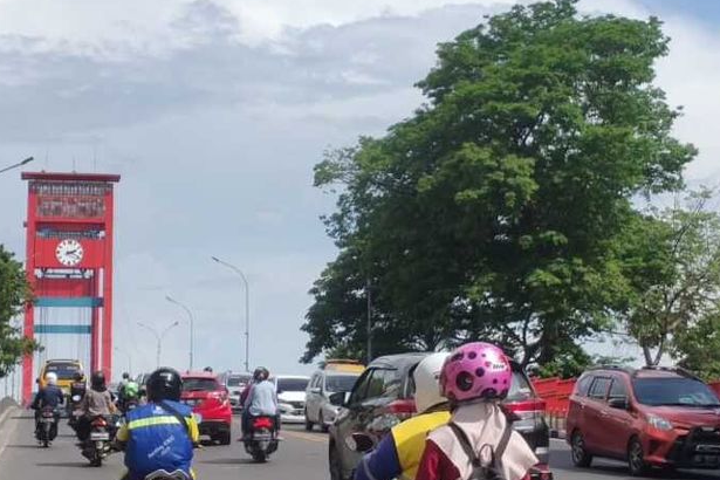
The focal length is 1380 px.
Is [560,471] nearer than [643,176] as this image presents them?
Yes

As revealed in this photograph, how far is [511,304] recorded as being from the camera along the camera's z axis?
48573 millimetres

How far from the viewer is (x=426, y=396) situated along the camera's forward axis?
596 centimetres

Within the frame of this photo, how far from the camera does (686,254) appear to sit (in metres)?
59.9

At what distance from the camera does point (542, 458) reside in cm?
1506

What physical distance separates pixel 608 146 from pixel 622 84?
13.4 feet

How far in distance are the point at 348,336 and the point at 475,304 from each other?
894 inches

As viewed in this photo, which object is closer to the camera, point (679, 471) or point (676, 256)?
point (679, 471)

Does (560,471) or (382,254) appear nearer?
(560,471)

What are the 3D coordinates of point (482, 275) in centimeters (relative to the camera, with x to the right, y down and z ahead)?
(423, 123, 4767)

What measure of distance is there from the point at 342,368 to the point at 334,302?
28.4 metres

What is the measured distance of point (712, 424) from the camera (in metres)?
21.0

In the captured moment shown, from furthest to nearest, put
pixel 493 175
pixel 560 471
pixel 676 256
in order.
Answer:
pixel 676 256 → pixel 493 175 → pixel 560 471

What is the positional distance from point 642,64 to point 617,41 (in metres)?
1.21

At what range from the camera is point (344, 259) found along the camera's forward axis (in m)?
67.9

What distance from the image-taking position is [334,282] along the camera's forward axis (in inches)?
2729

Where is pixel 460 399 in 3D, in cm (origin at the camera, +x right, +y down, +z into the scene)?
(37, 59, 514)

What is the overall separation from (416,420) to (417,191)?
43.9m

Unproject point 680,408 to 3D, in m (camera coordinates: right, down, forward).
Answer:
(4.99, 2.62, 21.66)

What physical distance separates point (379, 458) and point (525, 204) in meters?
41.9

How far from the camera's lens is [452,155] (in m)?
46.7

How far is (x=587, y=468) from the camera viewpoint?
76.0 feet

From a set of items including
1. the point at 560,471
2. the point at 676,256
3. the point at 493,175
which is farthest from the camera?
the point at 676,256
